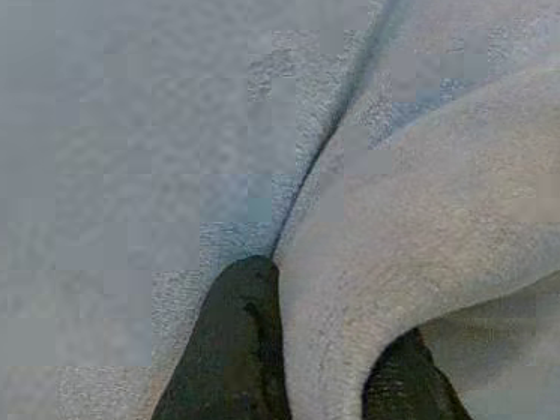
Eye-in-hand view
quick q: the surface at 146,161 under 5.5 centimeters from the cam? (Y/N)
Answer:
N
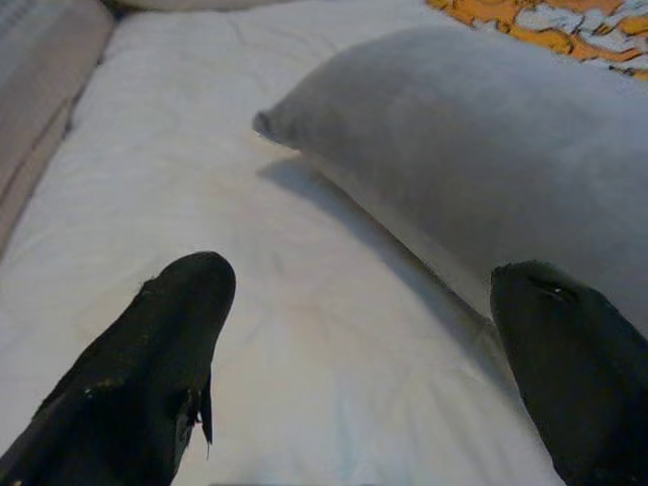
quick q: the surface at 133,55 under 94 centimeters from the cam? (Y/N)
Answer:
Y
